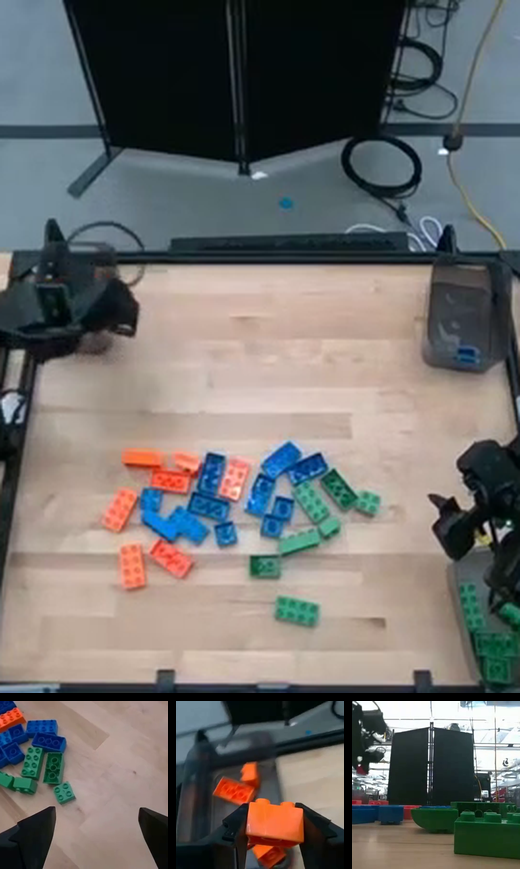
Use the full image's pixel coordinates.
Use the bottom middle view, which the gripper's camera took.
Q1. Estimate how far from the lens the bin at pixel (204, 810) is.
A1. About 27.0 centimetres.

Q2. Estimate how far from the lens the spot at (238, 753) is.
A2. About 28.5 centimetres.

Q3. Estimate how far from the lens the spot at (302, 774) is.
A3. About 27.6 centimetres.

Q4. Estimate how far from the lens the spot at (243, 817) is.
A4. About 8.4 centimetres.

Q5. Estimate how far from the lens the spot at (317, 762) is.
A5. About 28.0 centimetres.

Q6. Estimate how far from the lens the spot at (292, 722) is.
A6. About 147.9 centimetres.

